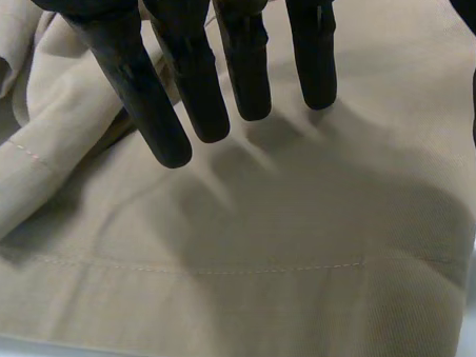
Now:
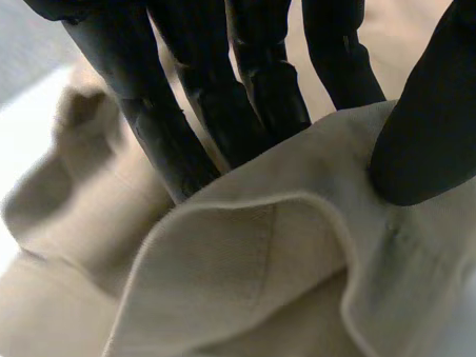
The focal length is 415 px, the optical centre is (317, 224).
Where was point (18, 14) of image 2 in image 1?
out of view
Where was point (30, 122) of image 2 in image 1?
out of view
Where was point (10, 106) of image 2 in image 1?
out of view
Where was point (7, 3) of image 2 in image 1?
out of view
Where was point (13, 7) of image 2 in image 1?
out of view
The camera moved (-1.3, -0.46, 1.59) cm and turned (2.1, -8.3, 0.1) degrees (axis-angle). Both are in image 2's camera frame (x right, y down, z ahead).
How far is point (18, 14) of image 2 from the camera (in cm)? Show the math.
Match in image 1: out of view, so can't triangulate
Depth: about 64.3 cm
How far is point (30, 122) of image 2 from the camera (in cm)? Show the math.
Match in image 1: out of view, so can't triangulate
Depth: about 59.4 cm
